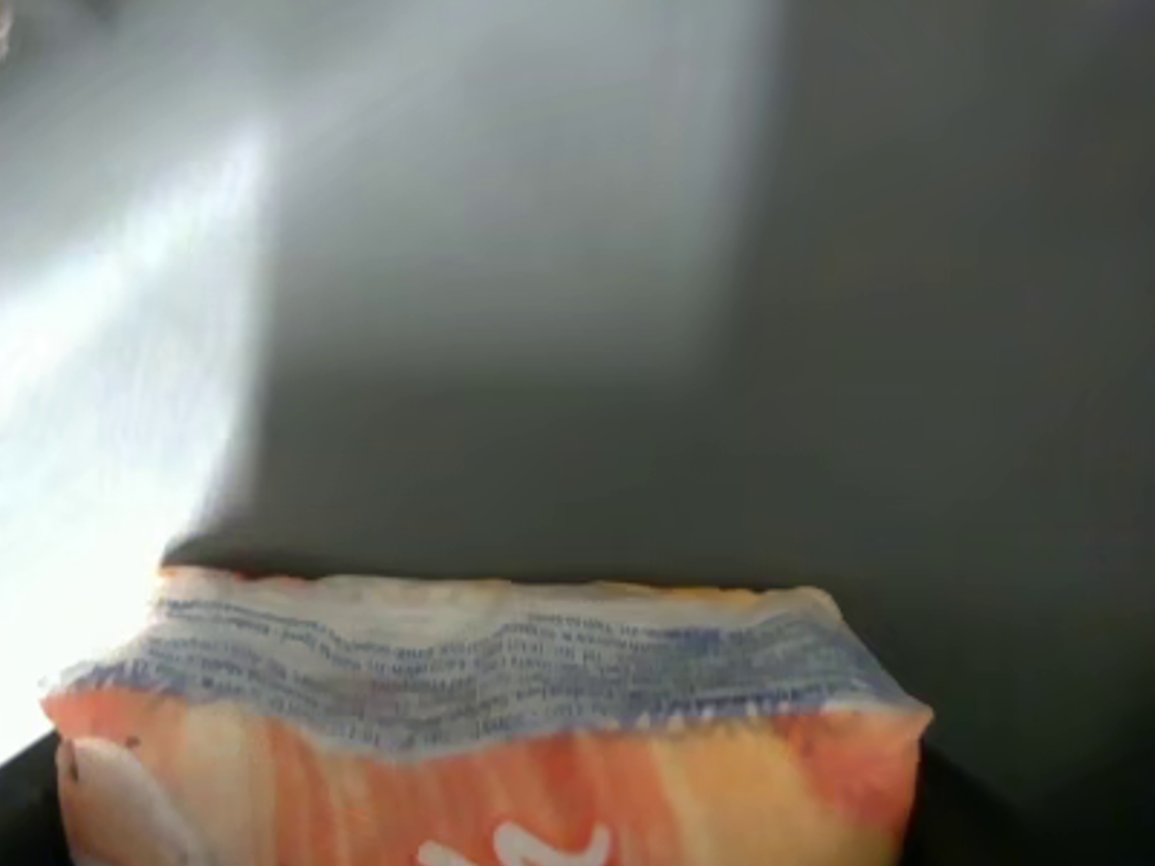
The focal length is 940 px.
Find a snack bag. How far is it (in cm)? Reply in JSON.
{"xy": [371, 749], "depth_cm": 6.2}
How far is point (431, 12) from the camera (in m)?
0.089
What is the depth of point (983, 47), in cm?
8.8
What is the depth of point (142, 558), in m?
0.098
